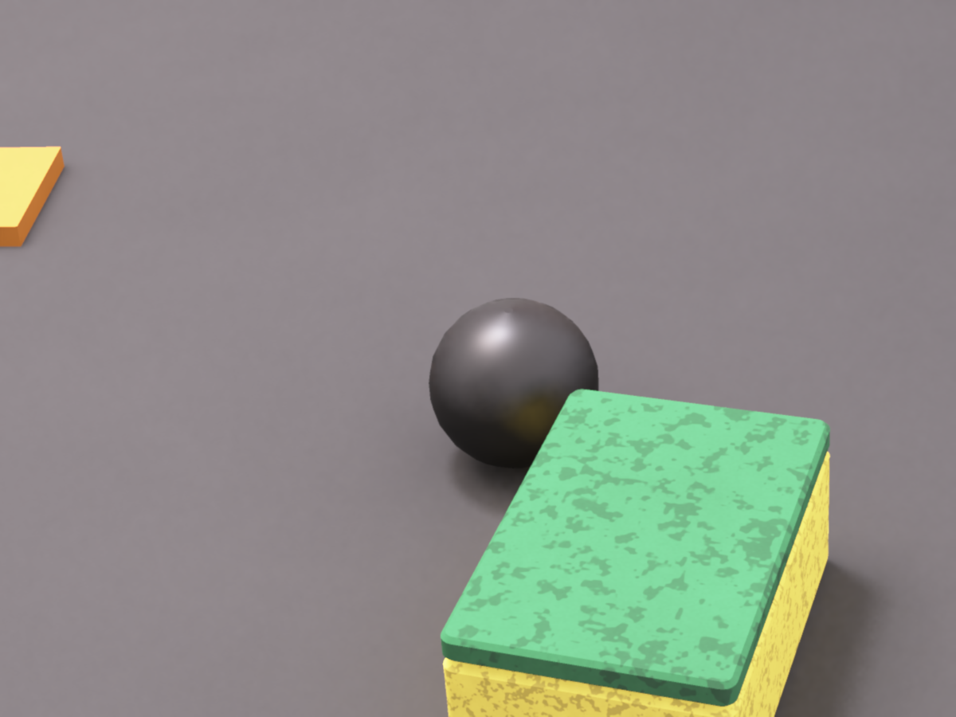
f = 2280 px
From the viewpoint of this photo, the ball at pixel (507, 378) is 51.3 centimeters away.
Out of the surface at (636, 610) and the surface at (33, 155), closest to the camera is the surface at (636, 610).
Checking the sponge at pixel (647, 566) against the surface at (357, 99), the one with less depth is the sponge at pixel (647, 566).
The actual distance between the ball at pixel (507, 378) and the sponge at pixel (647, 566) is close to 8.3 centimeters.
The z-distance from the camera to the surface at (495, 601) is 43.8 centimeters.
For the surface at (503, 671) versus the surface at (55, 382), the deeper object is the surface at (55, 382).
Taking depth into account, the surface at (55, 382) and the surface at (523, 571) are 18.6 centimeters apart.
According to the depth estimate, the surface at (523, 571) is 44.5 centimeters from the camera.
